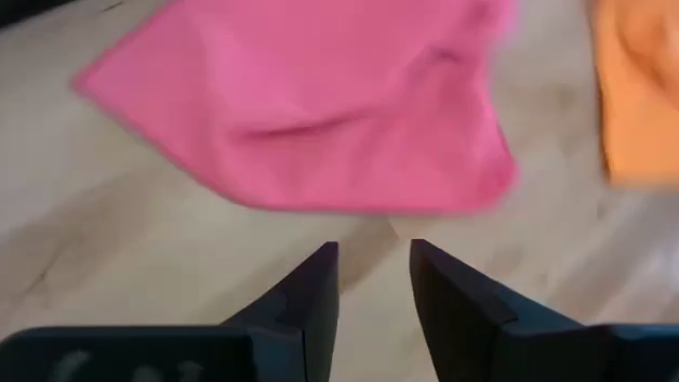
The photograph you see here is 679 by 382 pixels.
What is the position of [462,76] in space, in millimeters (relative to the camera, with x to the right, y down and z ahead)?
(83, -77, 236)

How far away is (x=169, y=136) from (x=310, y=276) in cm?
15.9

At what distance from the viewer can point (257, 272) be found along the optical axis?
0.665ft

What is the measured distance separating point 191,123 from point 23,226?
0.099 m

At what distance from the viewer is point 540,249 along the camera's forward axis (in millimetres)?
252

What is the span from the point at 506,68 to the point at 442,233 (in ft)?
0.450

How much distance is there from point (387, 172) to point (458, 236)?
0.066m

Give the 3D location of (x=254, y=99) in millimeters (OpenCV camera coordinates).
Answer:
(-51, -55, 211)

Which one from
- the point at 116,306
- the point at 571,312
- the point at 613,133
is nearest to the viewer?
the point at 116,306

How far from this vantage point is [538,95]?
0.269m

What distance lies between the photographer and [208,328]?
3.6 cm

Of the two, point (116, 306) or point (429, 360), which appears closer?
point (116, 306)

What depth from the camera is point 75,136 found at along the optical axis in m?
0.188

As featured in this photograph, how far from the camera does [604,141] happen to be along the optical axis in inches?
10.90

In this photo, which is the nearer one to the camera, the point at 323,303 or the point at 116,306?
the point at 323,303

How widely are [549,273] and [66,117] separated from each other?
32.3 cm

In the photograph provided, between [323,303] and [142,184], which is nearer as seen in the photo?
[323,303]

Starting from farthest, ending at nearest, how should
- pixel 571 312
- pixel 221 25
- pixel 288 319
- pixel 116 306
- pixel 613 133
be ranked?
1. pixel 613 133
2. pixel 571 312
3. pixel 221 25
4. pixel 116 306
5. pixel 288 319

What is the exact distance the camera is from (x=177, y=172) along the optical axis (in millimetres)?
199

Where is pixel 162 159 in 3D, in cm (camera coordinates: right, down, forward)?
(-10.0, -1.8, 19.7)

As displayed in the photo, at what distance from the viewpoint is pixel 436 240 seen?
233 mm

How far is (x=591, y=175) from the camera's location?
272 millimetres

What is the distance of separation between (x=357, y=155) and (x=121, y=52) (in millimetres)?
149
